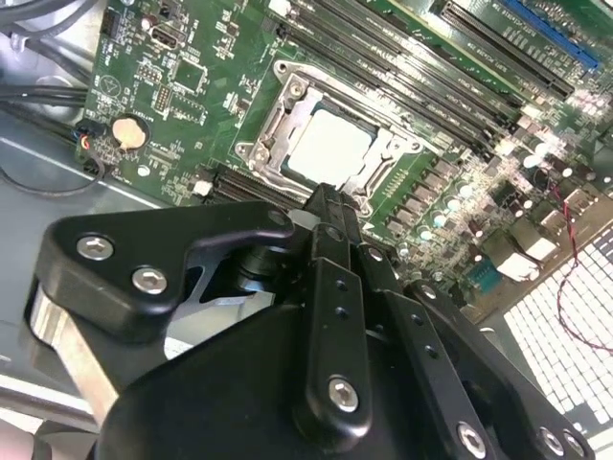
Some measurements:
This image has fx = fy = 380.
- the spot at <530, 180> camera distance (metres): 0.245
- distance between the spot at <246, 264> and the cpu cover seen at <270, 124> (metres): 0.141
- distance camera to the cpu cover seen at <270, 124> (metres): 0.227
- the spot at <40, 57> distance from viewpoint (metres): 0.231
- straight-line distance the spot at <111, 135> to the spot at <482, 279> (metres): 0.281
- Distance (the spot at <40, 57>, the spot at <530, 180>) (metres): 0.317
- the spot at <96, 58> to the spot at <427, 381> dist (metres): 0.238
